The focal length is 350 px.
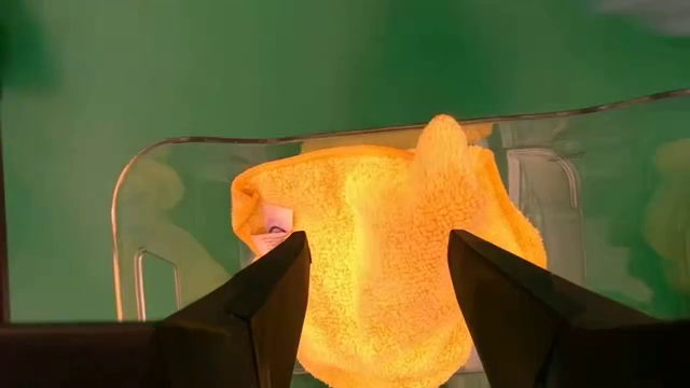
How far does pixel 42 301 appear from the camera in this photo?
26.3cm

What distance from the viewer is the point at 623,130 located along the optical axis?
0.228m

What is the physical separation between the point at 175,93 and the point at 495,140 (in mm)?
229

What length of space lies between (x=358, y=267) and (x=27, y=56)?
0.302 m

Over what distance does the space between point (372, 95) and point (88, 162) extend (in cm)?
21.7

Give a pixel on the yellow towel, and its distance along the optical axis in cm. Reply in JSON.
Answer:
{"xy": [376, 268], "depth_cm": 16.2}

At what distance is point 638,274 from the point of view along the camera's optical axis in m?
0.228

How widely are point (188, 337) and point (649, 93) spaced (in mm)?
298

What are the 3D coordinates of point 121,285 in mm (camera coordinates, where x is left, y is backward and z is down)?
(167, -258, 67)

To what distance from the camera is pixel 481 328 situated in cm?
8.5

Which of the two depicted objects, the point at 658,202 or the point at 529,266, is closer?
the point at 529,266

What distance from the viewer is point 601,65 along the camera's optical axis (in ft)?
0.751

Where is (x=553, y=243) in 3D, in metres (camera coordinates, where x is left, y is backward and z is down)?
(-0.139, -0.232, 0.032)

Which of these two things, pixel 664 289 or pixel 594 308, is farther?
pixel 664 289

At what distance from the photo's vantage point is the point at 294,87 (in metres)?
0.247

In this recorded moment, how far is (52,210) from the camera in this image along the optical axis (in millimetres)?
263

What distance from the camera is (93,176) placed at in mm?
260

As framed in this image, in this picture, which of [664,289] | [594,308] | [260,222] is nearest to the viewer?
[594,308]
